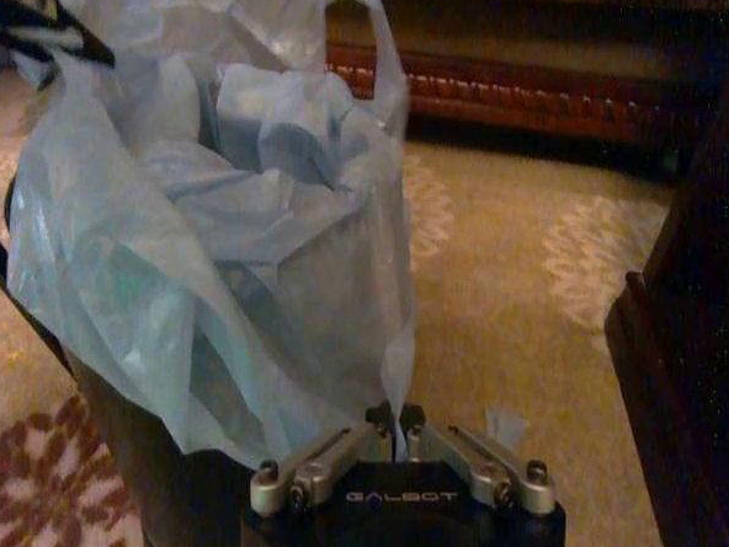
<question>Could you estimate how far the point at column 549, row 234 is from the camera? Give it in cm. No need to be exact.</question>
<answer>Around 70 cm.</answer>
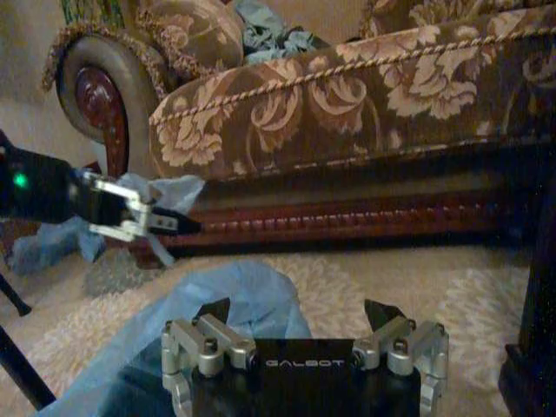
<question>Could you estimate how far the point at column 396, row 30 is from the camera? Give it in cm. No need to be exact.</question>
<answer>Around 113 cm.</answer>
